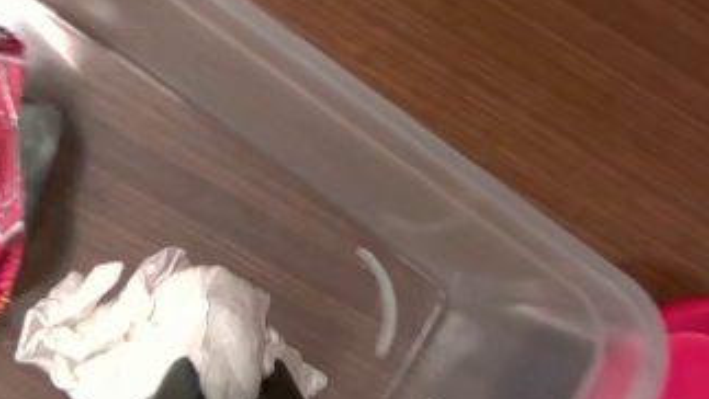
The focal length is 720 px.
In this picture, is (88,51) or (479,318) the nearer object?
(88,51)

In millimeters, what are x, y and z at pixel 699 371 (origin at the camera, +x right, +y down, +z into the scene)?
(125, 63, 291)

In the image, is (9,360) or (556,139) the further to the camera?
(556,139)

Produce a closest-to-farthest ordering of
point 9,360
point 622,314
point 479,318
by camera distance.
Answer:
point 622,314
point 9,360
point 479,318

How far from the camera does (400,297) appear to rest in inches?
10.51

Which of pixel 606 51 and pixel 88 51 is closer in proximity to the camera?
pixel 88 51

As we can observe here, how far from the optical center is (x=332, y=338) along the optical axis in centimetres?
26.0

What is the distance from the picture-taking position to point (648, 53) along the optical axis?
29.5 centimetres

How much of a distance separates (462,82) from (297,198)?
0.077 m

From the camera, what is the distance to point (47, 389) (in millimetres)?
235

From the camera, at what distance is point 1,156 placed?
0.203 metres

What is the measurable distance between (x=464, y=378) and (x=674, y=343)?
0.264ft

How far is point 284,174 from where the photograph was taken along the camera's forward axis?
25.7cm

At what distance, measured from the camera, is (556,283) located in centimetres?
18.8

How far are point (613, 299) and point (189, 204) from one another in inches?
5.46

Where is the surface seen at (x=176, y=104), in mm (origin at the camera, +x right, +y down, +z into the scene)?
(-64, -34, 248)

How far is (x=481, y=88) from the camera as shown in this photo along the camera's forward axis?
27.8 centimetres

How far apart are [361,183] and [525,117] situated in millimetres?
74

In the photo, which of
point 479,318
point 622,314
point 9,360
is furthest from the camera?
point 479,318

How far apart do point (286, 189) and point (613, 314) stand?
0.390 feet

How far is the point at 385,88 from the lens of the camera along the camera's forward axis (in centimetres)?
26.8

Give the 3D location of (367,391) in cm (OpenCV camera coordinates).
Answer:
(0.3, 6.8, 26.3)

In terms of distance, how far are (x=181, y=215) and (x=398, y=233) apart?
3.10 inches
